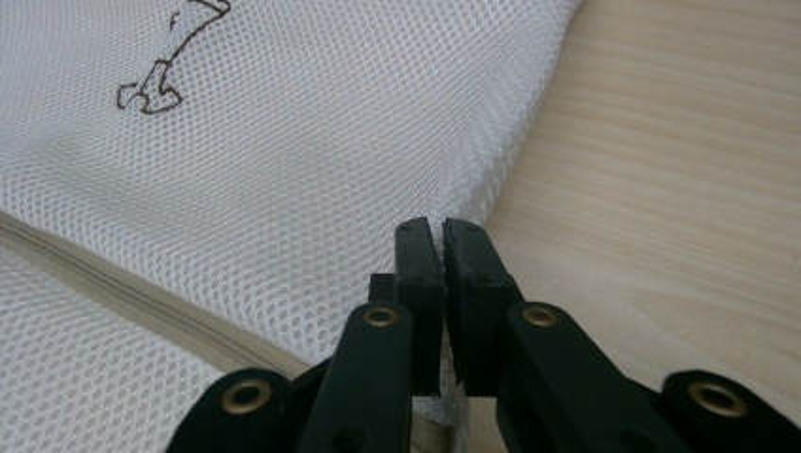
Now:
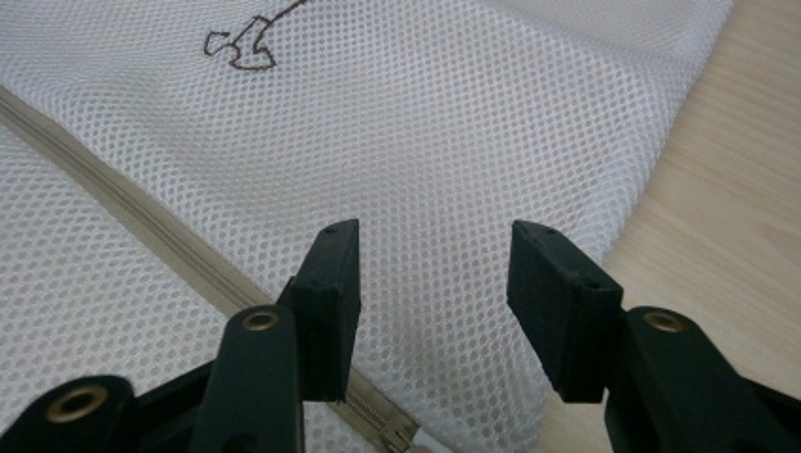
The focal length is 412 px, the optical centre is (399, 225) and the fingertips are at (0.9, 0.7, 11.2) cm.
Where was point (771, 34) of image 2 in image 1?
[631, 30]
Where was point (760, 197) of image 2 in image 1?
[630, 251]
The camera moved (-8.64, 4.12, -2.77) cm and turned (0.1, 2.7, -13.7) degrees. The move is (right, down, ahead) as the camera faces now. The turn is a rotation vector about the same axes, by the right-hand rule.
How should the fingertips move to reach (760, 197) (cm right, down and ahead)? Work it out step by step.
Match in image 1: (630, 251)
Lens distortion: small
With the camera's turn undone = (630, 251) rotated by (-0.1, -2.7, 13.7) degrees = (593, 301)
Disparity in x = 593 − 760 = -167 px
Pixels from centre = 593 − 399 = 194 px
Depth = (focal length × move right − pixels from centre × move ahead) / disparity = (412 × (-8.64) − 194 × (-2.77)) / (-167) = (-3559.68 − (-537.38)) / (-167) = -3022.3 / (-167) = 18.1 cm
Right of the camera ≈ 16.0 cm
Down from the camera ≈ -1.3 cm
From the fingertips = (right, down, depth) − fingertips = (16.0, -1.3, 18.1) − (0.9, 0.7, 11.2) = (15.1, -2.0, 6.9) cm
Between the fingers? no
